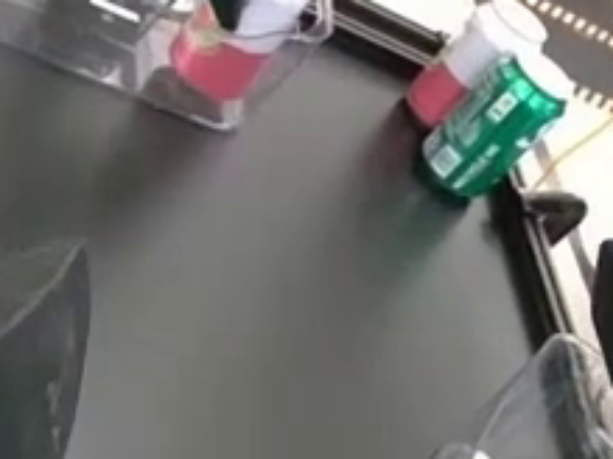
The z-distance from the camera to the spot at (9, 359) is 80 mm.
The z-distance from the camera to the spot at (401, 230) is 707 mm.
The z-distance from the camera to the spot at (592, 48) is 4030 mm.
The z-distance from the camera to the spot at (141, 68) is 613 mm.
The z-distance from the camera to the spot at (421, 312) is 657 mm.
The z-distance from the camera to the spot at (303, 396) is 547 mm.
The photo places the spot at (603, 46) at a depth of 4095 mm.
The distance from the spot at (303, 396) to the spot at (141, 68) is 243 mm.
